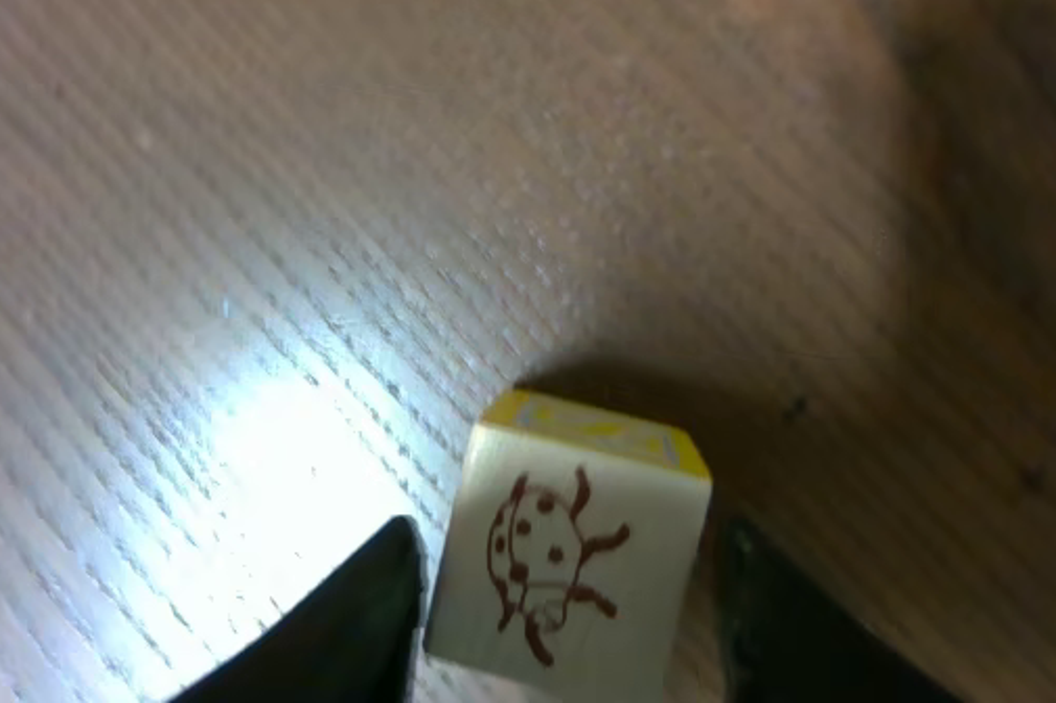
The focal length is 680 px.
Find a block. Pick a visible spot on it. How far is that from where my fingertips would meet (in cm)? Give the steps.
Where the fingertips would meet: at (554, 572), depth: about 9.5 cm
Block: at (584, 496), depth: about 8.1 cm
Ahead = object depth - fingertip depth = 8.1 - 9.5 = -1.4 cm
Right of the fingertips: about 0.4 cm
Down from the fingertips: about -1.4 cm
Total distance = sqrt(ahead^2 + right^2 + down^2) = sqrt((-1.4)^2 + 0.4^2 + (-1.4)^2) = 2.0 cm
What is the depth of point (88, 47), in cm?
11.3
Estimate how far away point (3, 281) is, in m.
0.116
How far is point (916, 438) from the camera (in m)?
0.107
